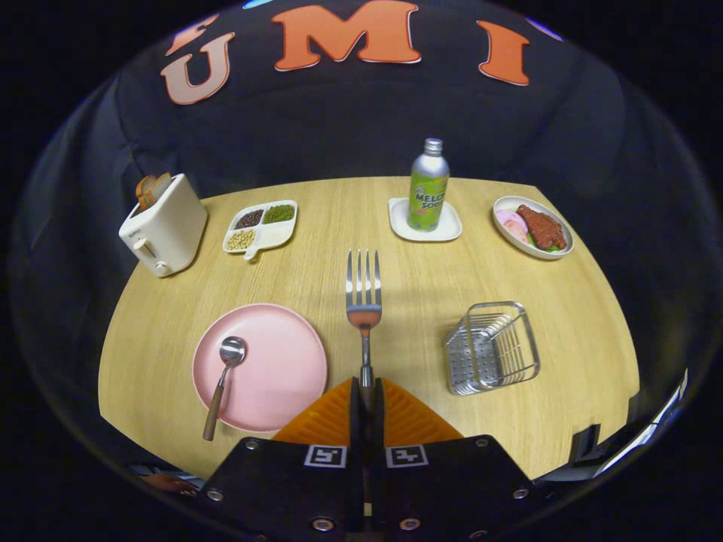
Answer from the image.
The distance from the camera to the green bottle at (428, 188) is 36.8 cm.
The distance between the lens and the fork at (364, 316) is 16.2 cm.
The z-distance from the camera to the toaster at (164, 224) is 35.1 cm.
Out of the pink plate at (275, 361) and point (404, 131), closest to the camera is the pink plate at (275, 361).
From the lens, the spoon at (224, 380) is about 26.8 cm away.
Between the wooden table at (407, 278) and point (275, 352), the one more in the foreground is point (275, 352).
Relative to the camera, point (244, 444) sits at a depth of 5.8 cm.
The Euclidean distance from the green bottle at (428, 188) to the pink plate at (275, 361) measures 37.9 cm.
